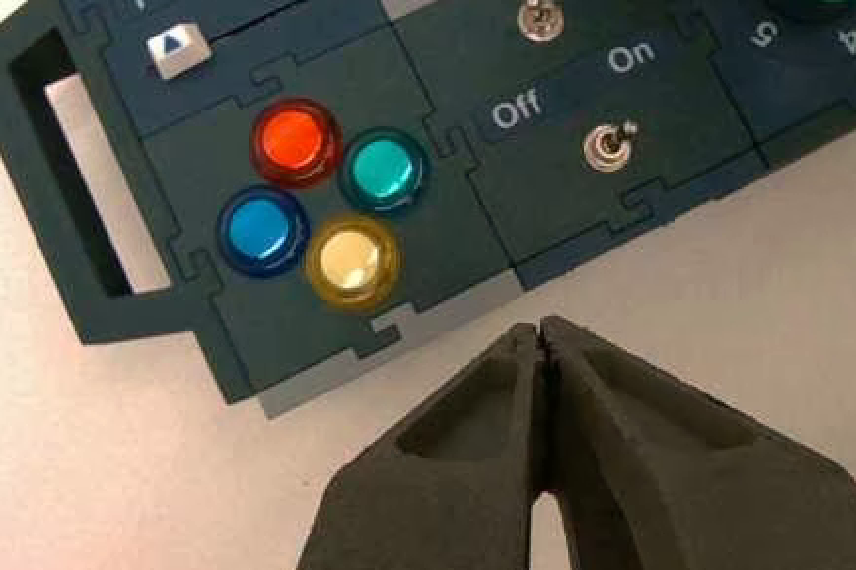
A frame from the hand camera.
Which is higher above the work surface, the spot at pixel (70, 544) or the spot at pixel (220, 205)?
It's the spot at pixel (220, 205).
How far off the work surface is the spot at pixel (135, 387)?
It's 0.00 metres up.
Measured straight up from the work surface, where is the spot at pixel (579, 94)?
It's 0.08 metres up.
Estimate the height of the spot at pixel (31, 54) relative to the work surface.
Its height is 0.07 metres.
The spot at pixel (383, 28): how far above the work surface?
Its height is 0.07 metres.
